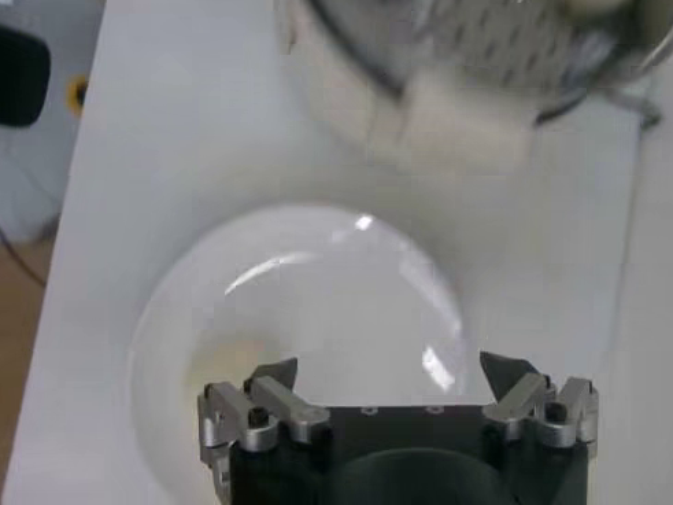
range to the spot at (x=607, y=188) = 50.4 cm
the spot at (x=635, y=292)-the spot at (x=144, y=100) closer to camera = the spot at (x=144, y=100)
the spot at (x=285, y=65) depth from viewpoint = 44.3 cm
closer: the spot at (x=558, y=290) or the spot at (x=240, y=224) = the spot at (x=240, y=224)
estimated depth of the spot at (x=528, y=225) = 48.5 cm
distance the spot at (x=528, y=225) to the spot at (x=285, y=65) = 30.4 cm
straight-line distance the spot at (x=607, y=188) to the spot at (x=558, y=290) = 13.6 cm
